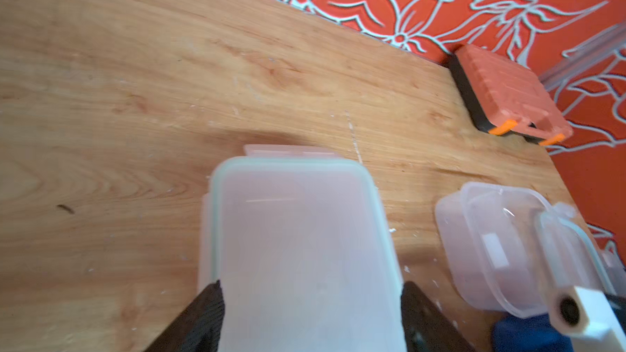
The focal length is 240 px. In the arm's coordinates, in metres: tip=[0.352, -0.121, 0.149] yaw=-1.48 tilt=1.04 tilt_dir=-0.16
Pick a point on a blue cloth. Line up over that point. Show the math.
Blue cloth: pixel (530, 346)
Spot straight below the gripper: (247, 300)
Error right in the image ≈ 0.296 m
Error up in the image ≈ -0.040 m
Image right, in the arm's axes = (cos(yaw), sin(yaw)) = (cos(-1.48), sin(-1.48)) = (0.091, -0.996)
Image up, in the arm's axes = (-sin(yaw), cos(yaw)) = (0.996, 0.091)
Move = error right * image right + error up * image up = 0.296 * (0.091, -0.996) + (-0.040) * (0.996, 0.091) = (-0.013, -0.298) m
Target = tip + move = (0.352, -0.121) + (-0.013, -0.298) = (0.339, -0.419) m
Distance to move = sqrt((-0.013)^2 + (-0.298)^2) = 0.298 m
Lined up before moving (within 0.02 m)? 0.298 >= 0.02, so no
